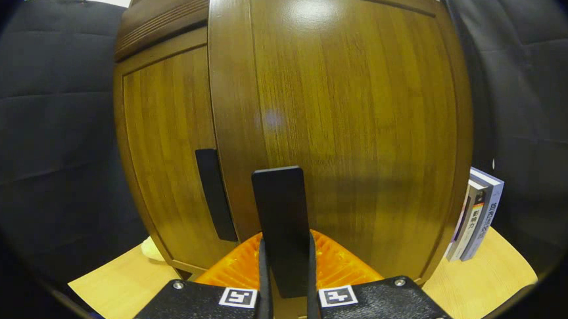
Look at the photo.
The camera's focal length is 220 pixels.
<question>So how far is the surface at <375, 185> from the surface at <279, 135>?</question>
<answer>Best guess: 11.5 cm.</answer>
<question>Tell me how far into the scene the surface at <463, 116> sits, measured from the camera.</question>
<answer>Maybe 18.4 cm.</answer>
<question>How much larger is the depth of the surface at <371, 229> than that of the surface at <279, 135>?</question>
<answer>Something like 4.4 cm.</answer>
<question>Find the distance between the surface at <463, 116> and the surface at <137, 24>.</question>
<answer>It's about 53.4 cm.</answer>
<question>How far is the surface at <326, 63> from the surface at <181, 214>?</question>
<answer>Close to 32.3 cm.</answer>
